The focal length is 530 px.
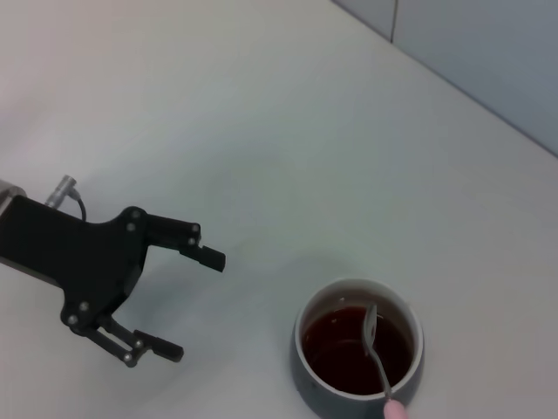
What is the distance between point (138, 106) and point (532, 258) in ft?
1.340

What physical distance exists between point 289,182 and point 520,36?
23.1 centimetres

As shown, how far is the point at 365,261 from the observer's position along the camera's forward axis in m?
0.450

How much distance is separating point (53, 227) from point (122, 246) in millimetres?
50

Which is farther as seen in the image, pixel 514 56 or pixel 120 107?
pixel 120 107

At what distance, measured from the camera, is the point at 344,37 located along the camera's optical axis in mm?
595

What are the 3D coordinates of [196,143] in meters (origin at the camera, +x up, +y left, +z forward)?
(0.067, 0.089, 0.530)

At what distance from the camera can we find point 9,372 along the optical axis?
42.3 centimetres

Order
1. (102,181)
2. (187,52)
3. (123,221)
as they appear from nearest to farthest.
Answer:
(123,221), (102,181), (187,52)

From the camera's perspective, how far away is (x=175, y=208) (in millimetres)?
492

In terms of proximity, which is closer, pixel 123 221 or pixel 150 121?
pixel 123 221

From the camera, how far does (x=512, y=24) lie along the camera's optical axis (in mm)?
442

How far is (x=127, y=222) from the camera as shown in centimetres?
35.4

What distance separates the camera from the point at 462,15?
47.7 centimetres

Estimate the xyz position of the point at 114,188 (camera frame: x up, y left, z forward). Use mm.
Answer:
(21, 163, 509)

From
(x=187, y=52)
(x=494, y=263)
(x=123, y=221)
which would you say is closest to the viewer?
(x=123, y=221)

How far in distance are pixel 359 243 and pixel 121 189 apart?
0.760 feet

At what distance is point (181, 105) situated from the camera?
55.9 cm

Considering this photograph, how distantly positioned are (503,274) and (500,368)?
0.078 meters

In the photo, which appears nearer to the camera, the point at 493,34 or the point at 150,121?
the point at 493,34

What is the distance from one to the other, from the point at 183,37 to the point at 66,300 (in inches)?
15.00

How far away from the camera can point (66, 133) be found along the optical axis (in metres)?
0.549

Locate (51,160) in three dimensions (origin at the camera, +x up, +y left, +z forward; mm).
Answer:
(51, 234, 532)
